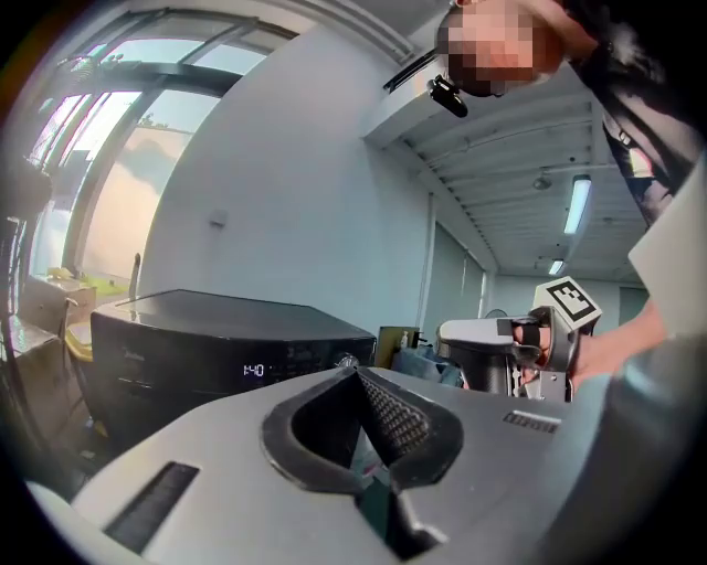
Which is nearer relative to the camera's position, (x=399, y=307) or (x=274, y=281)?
(x=274, y=281)

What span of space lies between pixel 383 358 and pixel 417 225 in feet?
4.804

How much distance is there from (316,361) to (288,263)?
832 mm

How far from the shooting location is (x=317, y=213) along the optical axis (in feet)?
3.618

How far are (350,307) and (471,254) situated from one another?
3.393 meters

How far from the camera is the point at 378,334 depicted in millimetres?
1484

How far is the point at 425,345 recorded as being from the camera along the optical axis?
68.27 inches

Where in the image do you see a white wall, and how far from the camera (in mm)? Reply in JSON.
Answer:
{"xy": [297, 199], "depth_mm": 1014}

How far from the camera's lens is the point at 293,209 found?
100.3 cm

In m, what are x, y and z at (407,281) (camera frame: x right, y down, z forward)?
(0.560, -0.006, 1.698)

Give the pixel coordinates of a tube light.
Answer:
(576,203)

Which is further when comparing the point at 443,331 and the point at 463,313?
the point at 463,313

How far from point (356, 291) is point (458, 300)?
260.1 centimetres

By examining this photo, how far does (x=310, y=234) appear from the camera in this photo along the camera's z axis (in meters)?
1.086

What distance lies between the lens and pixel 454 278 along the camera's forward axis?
2.754m

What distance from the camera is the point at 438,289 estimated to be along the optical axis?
2375 millimetres

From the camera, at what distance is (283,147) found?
0.913 metres

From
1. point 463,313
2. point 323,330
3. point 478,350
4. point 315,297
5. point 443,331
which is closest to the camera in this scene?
point 478,350

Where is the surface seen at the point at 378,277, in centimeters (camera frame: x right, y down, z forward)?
(21.8, -4.5, 145.8)
